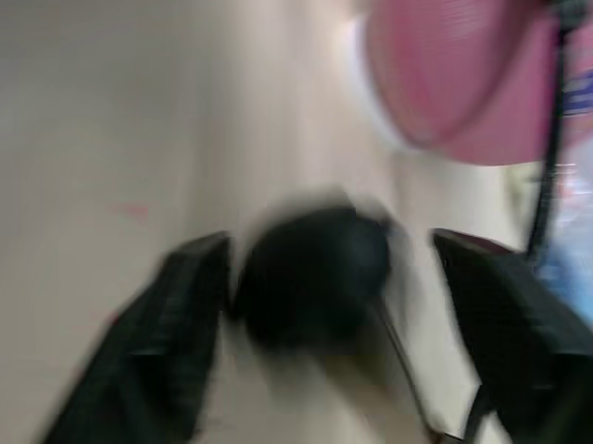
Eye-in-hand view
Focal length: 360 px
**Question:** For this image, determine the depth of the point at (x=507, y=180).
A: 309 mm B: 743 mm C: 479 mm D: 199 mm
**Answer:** C

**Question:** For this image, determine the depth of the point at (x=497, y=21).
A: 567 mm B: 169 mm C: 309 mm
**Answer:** B

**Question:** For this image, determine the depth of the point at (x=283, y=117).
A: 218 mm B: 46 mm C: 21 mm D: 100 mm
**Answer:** A

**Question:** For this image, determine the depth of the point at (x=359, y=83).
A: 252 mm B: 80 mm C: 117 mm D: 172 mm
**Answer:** A

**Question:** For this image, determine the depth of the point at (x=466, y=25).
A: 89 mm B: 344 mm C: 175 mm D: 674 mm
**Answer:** C

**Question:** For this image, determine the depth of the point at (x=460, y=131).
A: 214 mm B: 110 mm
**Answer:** A

